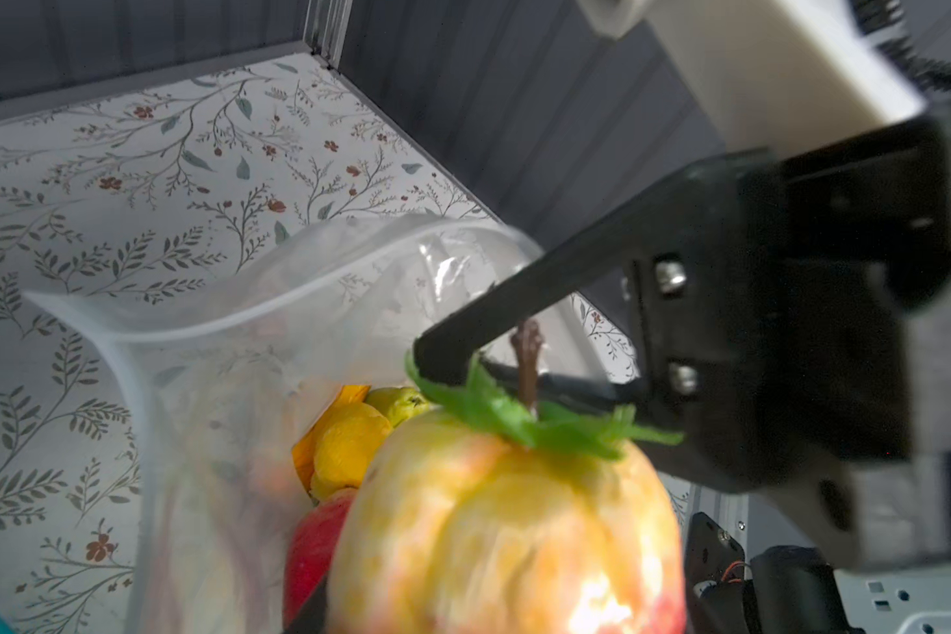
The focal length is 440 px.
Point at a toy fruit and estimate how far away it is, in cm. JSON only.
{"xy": [507, 573], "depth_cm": 5.8}
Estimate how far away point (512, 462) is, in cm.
6.9
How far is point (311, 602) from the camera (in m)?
0.07
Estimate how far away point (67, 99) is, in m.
0.39
